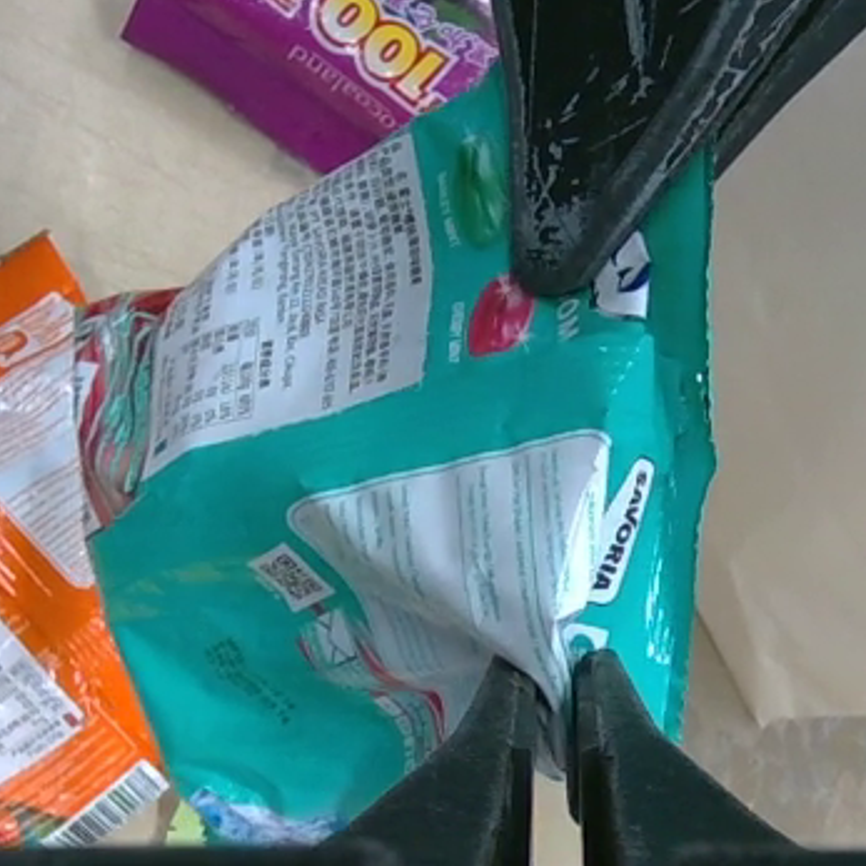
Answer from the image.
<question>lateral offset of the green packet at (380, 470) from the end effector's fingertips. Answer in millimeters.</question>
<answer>Lining my fingers up with the green packet at (380, 470) takes a sideways move of 26 mm left.</answer>
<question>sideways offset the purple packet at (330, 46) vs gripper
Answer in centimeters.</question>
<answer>Lining my fingers up with the purple packet at (330, 46) takes a sideways move of 7.3 cm left.</answer>
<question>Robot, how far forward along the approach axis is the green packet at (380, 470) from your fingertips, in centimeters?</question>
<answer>Counting only the direction the gripper points, the green packet at (380, 470) is ahead of the jaw tips by 2.0 cm.</answer>
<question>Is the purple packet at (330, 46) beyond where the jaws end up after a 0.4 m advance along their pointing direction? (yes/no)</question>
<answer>No</answer>
